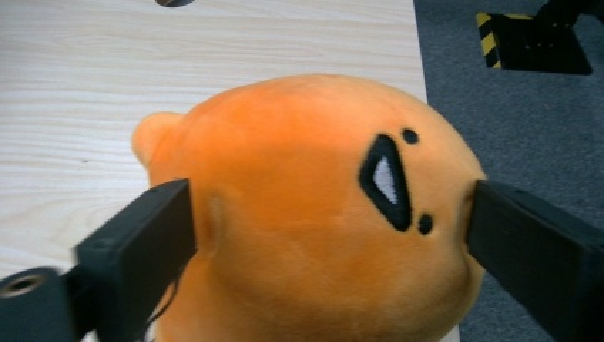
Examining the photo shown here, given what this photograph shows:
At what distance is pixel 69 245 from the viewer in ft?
0.631

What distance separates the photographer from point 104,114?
0.813 ft

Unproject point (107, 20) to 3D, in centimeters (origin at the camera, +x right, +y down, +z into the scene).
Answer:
(-19.8, -15.3, 31.4)

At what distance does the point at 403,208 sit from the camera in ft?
0.269

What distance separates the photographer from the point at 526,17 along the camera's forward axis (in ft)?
4.247

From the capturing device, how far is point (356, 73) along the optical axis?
10.39 inches

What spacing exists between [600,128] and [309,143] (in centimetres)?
132.0

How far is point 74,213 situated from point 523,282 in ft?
0.791

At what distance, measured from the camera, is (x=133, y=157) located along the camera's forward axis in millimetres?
225

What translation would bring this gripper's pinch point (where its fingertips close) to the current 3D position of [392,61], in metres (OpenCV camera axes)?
(0.071, -0.101, 0.157)

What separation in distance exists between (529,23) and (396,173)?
5.299ft

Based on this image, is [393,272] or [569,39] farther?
[569,39]

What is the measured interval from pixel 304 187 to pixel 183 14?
12.20 inches

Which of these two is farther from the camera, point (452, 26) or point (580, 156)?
point (452, 26)

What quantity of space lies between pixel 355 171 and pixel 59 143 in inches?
9.90

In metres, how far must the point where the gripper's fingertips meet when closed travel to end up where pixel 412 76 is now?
0.191

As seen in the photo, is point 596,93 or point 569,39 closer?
point 596,93

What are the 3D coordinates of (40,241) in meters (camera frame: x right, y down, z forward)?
(-0.165, 0.045, 0.194)

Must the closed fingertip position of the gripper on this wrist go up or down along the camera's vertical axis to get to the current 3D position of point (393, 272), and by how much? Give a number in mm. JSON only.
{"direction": "down", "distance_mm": 20}

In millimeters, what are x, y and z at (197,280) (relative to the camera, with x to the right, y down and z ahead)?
(-30, 31, 88)

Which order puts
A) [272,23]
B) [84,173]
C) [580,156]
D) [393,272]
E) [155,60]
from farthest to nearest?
1. [580,156]
2. [272,23]
3. [155,60]
4. [84,173]
5. [393,272]

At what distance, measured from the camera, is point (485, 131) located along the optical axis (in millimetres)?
994

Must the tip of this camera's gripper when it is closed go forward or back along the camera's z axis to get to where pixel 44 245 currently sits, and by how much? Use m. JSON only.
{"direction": "forward", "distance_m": 0.080}

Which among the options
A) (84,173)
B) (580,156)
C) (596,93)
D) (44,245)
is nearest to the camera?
(44,245)

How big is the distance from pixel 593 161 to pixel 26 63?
1.303m

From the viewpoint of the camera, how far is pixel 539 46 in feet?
3.914

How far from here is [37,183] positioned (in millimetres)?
216
